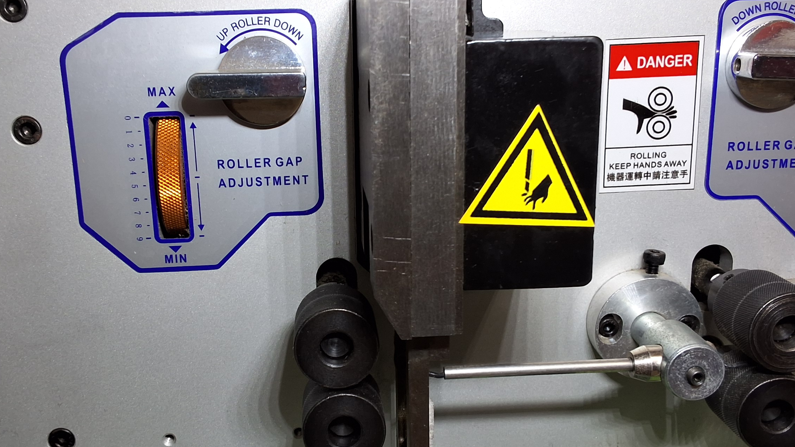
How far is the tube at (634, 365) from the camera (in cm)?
28.0
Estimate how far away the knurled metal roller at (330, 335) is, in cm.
27.3
